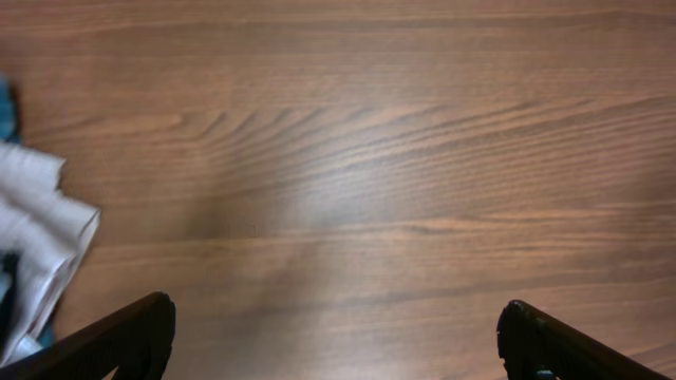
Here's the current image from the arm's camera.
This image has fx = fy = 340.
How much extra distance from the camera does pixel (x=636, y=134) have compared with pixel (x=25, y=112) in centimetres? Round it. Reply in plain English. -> Something like 8 centimeters.
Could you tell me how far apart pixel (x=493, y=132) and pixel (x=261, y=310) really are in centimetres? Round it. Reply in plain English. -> It's about 30 centimeters.
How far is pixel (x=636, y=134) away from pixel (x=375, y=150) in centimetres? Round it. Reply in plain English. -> Roughly 31 centimeters in a straight line.
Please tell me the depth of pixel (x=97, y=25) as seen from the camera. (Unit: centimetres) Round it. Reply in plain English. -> Estimated at 32 centimeters.
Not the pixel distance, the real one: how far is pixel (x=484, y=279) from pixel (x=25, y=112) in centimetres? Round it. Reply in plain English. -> Approximately 47 centimeters.
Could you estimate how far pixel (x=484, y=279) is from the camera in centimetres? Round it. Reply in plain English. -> Maybe 36 centimeters.
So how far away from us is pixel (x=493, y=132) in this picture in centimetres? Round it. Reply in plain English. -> About 37 centimeters from the camera.
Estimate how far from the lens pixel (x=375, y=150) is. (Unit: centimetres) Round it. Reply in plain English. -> Looks like 35 centimeters.
